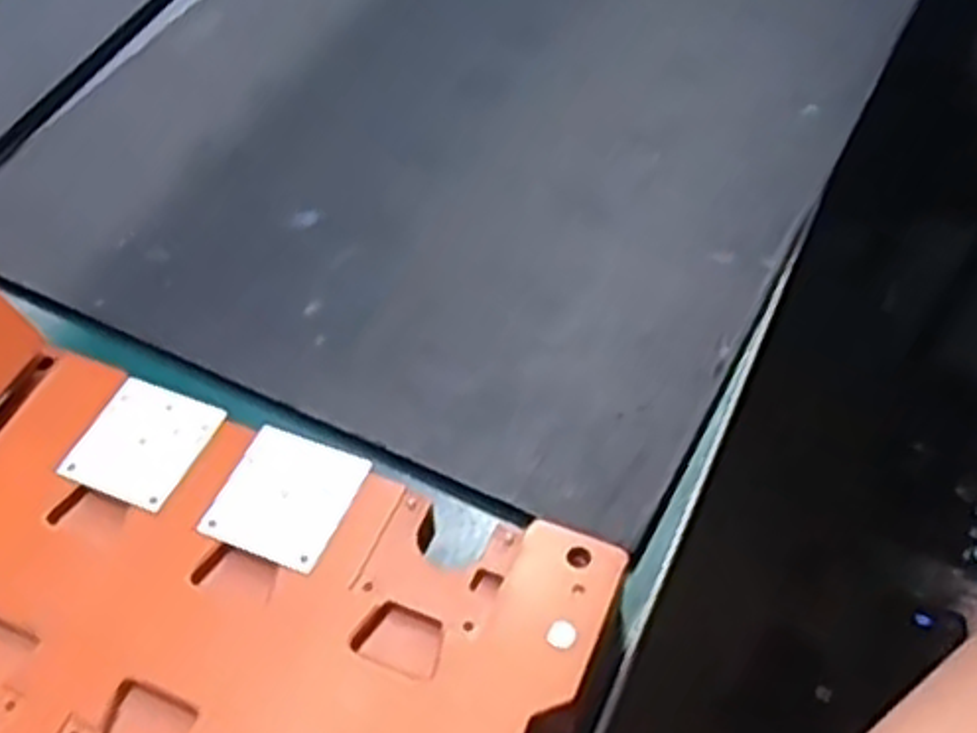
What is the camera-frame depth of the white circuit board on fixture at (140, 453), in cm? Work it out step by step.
Edges: (56, 472), (225, 413)
Actual size parallel to the image plane ≈ 6.5 cm
Size in pixels = √((225 − 56)² + (472 − 413)²) = 179 px
Focal length ≈ 1170 px
Distance = focal length × actual size ÷ size in pixels = 1170 × 6.5 ÷ 179 = 42.5 cm
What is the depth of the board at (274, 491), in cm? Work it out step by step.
Edges: (317, 442), (251, 555)
Actual size parallel to the image plane ≈ 4.6 cm
Size in pixels = √((317 − 251)² + (555 − 442)²) = 131 px
Distance = focal length × actual size ÷ size in pixels = 1170 × 4.6 ÷ 131 = 41.1 cm
